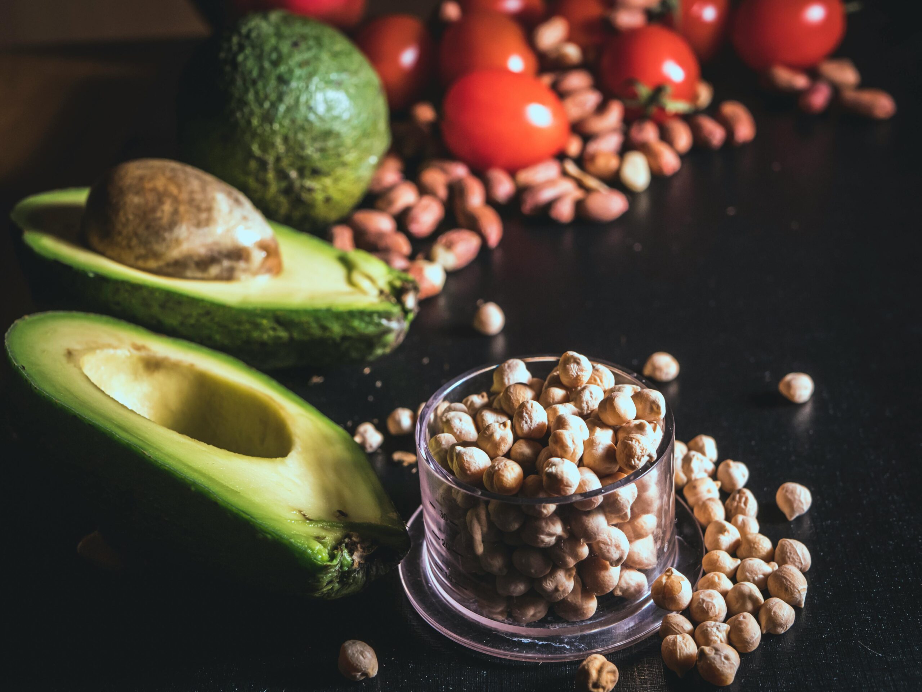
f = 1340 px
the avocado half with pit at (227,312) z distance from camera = 369 millimeters
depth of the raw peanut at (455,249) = 432 millimeters
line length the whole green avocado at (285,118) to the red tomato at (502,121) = 86 millimeters
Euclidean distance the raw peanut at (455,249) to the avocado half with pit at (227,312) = 92 millimeters
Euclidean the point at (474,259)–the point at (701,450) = 124 millimeters
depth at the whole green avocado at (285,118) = 414 millimeters
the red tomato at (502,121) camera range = 465 millimeters
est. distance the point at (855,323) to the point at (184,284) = 193 millimeters
